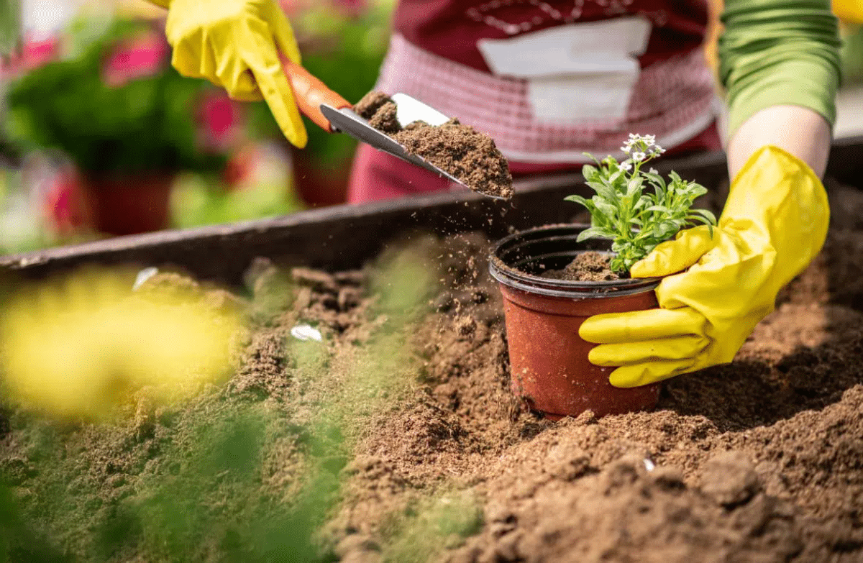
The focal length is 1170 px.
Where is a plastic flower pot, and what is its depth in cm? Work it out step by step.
Pixel: (560, 321)
Edges: (531, 230), (596, 415)
Span in pixels = √((596 − 531)² + (415 − 230)²) = 196 px
Physical span ≈ 14.2 cm
Distance from the camera = focal length × physical span ÷ span in pixels = 1170 × 14.2 ÷ 196 = 84.8 cm
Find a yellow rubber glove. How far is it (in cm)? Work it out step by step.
Pixel: (717, 275)
Edges: (612, 385), (815, 175)
Span in pixels = √((815 − 612)² + (385 − 175)²) = 292 px
Physical span ≈ 21.2 cm
Distance from the camera = focal length × physical span ÷ span in pixels = 1170 × 21.2 ÷ 292 = 84.9 cm
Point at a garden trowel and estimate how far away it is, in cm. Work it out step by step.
Pixel: (354, 124)
Edges: (282, 67), (501, 198)
Span in pixels = √((501 − 282)² + (198 − 67)²) = 255 px
Physical span ≈ 19.8 cm
Distance from the camera = focal length × physical span ÷ span in pixels = 1170 × 19.8 ÷ 255 = 90.8 cm
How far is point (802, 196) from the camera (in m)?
0.92
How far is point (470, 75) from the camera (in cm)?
110.9
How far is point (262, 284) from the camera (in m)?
1.01
